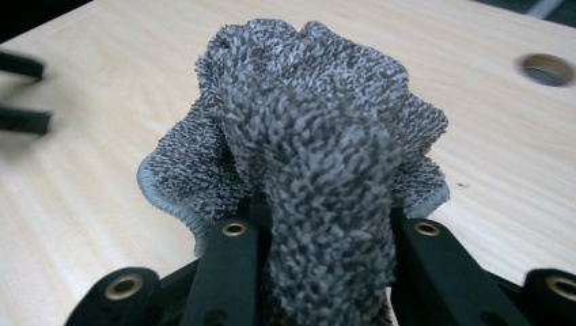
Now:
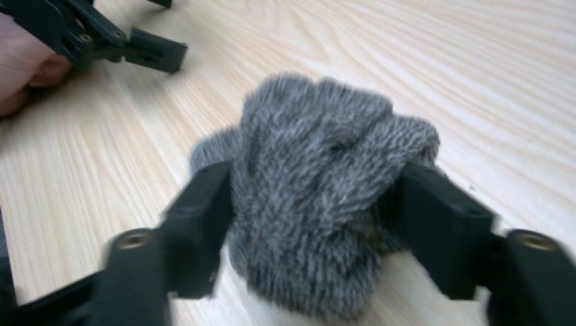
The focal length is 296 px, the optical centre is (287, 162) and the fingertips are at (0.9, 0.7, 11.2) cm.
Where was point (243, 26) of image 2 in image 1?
[104, 95]
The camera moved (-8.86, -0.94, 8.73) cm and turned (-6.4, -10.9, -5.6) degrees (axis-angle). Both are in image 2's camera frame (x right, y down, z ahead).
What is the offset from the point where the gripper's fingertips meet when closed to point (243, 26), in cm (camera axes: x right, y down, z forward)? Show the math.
Same point in image 1: (104, 95)
Lens distortion: small
Without the rotation = (104, 95) rotated by (6.4, 10.9, 5.6) degrees = (178, 53)
Parallax in x = 178 - 243 = -65 px
Pixels from centre = 178 - 287 = -109 px
Depth = (focal length * move right - pixels from centre * move ahead) / parallax = (296 * (-8.86) - (-109) * 8.73) / (-65) = (-2622.56 - (-951.57)) / (-65) = -1670.99 / (-65) = 25.7 cm
Right of the camera = (x - centre x) * depth / focal length = (243 - 287) * 25.7 / 296 = -3.8 cm
Down from the camera = (y - centre y) * depth / focal length = (26 - 162) * 25.7 / 296 = -11.8 cm
Offset = (right, down, depth) - fingertips = (-3.8, -11.8, 25.7) - (0.9, 0.7, 11.2) = (-4.7, -12.5, 14.5) cm
Would the fingertips close on that exact spot? no
